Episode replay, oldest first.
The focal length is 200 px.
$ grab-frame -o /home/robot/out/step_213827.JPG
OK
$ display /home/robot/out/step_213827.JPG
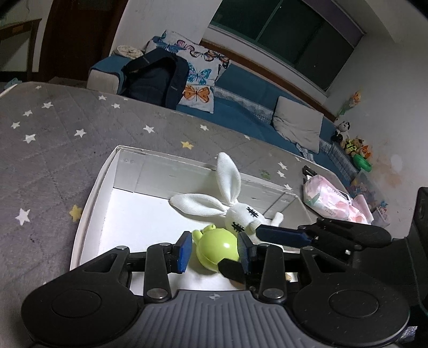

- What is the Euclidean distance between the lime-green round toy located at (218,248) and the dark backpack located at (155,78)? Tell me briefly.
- Straight line: 112.3 cm.
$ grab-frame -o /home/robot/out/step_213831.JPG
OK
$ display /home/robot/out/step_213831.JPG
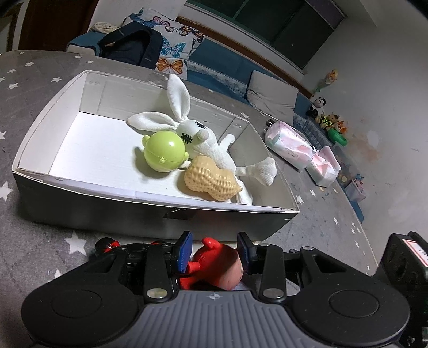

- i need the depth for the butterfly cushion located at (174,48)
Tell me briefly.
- 121.4 cm.
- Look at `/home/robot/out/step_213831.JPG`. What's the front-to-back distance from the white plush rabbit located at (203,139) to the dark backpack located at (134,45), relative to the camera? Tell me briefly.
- That's about 63.0 cm.
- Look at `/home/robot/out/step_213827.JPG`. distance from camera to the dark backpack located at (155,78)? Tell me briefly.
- It's about 99.8 cm away.
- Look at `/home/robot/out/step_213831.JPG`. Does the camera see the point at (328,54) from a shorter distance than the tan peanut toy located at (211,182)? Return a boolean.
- false
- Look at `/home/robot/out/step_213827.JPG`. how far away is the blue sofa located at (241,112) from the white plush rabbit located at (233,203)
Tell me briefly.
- Around 158.4 cm, point to point.
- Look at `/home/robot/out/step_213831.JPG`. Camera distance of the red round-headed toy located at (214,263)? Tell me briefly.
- The depth is 14.7 cm.
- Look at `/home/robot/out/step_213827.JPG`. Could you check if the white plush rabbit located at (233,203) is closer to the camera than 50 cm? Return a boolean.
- true
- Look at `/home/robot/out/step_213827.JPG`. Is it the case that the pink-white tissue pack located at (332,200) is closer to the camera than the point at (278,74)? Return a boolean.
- true
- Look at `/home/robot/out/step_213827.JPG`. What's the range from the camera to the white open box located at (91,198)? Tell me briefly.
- Roughly 14.6 cm from the viewpoint.
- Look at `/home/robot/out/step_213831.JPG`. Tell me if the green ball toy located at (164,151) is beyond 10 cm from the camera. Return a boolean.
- true
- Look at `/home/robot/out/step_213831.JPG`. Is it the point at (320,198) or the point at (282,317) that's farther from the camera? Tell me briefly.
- That would be the point at (320,198).
